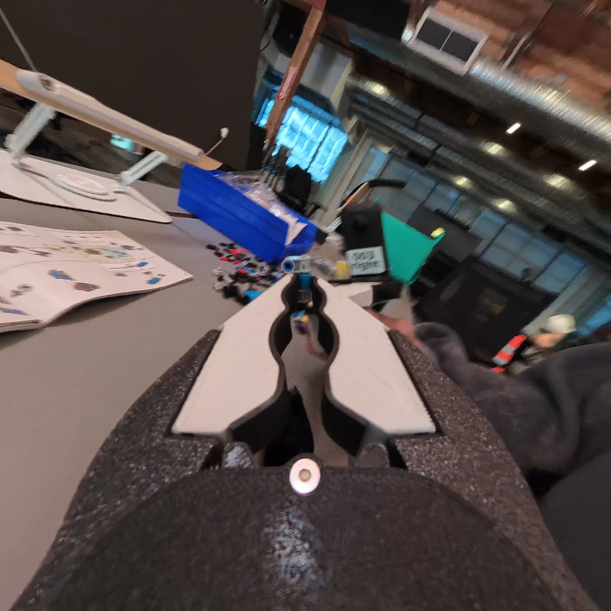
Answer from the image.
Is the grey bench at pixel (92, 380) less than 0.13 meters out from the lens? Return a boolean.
false
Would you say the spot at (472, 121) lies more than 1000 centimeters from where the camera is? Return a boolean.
false
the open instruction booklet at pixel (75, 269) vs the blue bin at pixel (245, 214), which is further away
The blue bin sits farther back.
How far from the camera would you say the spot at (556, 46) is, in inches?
It's roughly 109.4 inches from the lens.
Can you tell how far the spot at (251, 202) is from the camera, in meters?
That's 0.550 meters.
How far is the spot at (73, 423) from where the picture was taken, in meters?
Its depth is about 0.161 meters.
